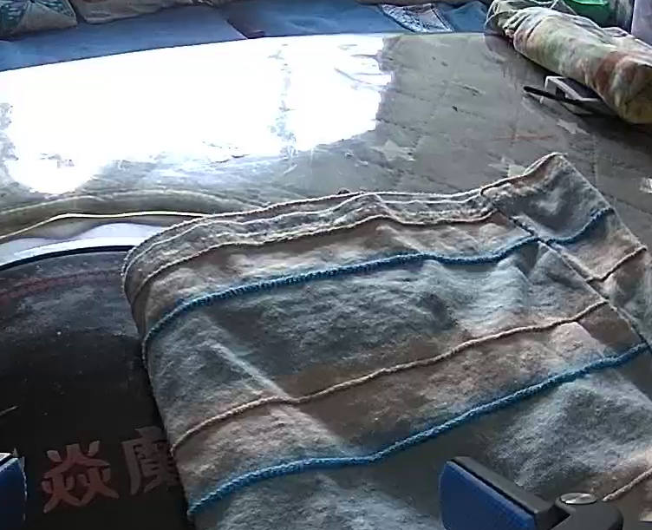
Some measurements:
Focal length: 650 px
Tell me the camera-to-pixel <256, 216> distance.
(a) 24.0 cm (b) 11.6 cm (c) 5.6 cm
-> (a) 24.0 cm
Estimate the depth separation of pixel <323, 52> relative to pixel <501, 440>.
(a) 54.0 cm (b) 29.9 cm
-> (b) 29.9 cm
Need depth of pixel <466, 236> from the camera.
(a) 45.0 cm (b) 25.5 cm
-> (b) 25.5 cm
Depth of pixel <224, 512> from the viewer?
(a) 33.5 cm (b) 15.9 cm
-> (b) 15.9 cm
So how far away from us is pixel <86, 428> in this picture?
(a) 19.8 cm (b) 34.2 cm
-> (a) 19.8 cm
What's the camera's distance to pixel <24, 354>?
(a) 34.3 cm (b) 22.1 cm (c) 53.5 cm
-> (b) 22.1 cm
